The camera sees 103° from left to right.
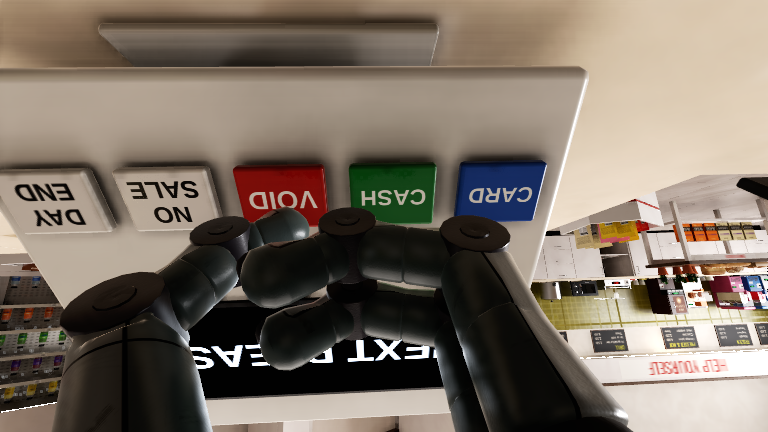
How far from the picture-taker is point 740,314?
5.850 m

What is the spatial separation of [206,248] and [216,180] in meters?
0.077

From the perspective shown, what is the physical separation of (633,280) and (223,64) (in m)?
7.552

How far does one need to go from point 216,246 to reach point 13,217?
15.7 cm

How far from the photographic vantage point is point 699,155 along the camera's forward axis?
0.317m

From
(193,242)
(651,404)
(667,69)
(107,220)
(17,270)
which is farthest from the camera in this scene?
(651,404)

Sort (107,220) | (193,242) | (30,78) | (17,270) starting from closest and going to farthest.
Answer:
(193,242) → (30,78) → (107,220) → (17,270)

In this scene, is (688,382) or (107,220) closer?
(107,220)

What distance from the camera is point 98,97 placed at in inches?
5.35

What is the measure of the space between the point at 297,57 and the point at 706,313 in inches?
338.46

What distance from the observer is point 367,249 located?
79 millimetres

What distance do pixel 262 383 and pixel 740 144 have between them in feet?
1.568

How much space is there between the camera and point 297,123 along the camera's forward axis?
14.5cm

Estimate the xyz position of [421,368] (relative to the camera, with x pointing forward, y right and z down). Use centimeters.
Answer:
(22.9, 2.8, 11.3)

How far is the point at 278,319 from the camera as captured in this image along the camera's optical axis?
0.277 ft

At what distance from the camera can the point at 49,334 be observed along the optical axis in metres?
3.407

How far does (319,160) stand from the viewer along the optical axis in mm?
154

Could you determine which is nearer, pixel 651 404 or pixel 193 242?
pixel 193 242

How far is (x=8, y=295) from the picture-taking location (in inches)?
129.21

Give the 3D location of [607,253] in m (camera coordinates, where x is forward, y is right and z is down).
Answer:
(5.891, 4.283, 0.719)

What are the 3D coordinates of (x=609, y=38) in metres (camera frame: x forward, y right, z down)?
(0.163, 0.120, -0.094)

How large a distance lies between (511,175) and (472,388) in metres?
0.115

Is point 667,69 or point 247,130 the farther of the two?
point 667,69
